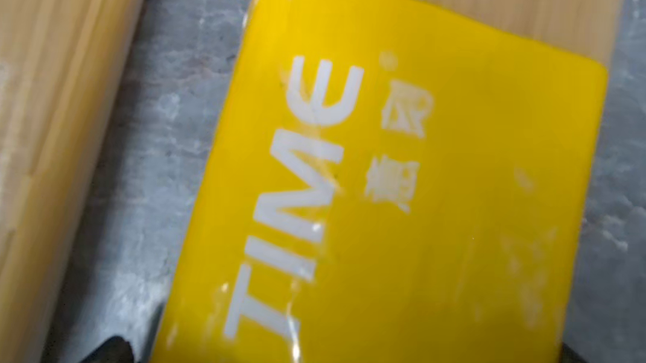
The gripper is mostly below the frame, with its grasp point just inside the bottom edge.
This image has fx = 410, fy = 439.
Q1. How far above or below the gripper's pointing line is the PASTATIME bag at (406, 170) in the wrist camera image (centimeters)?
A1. up 4.7 cm

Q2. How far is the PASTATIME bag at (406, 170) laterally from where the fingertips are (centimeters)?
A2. right 1.4 cm

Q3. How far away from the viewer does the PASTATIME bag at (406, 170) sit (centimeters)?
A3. 7.5 cm

